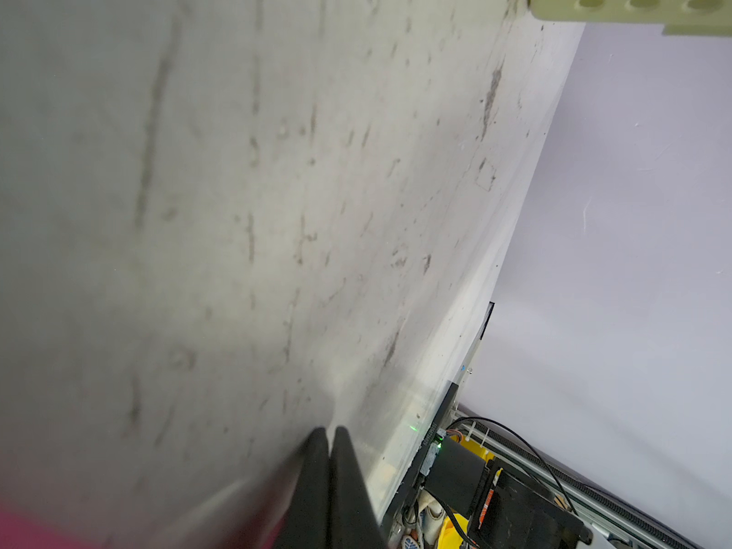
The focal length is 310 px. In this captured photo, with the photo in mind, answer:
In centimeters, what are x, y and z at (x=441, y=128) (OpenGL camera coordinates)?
(2.3, 4.2, -9.9)

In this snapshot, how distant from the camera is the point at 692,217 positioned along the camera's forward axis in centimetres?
43.3

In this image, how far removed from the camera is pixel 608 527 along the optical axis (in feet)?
2.040

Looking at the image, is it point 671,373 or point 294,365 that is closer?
point 294,365

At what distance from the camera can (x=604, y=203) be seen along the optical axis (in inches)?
18.55

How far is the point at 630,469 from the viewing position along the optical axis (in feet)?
2.022

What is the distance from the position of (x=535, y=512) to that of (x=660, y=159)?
1.362 feet

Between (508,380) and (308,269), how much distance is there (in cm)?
70.2

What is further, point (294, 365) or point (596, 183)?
point (596, 183)

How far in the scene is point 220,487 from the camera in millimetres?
61

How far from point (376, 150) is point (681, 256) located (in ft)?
1.849

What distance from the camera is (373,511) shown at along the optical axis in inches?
2.56

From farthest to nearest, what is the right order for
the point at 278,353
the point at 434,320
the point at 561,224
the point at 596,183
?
1. the point at 561,224
2. the point at 596,183
3. the point at 434,320
4. the point at 278,353

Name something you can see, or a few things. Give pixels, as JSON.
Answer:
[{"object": "pale green basket", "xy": [661, 14]}]

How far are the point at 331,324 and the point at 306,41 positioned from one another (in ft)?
0.184

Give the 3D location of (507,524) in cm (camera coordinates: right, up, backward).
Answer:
(14.0, -23.6, -33.2)

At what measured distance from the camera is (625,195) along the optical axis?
0.456 meters

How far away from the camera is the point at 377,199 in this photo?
7.7 cm
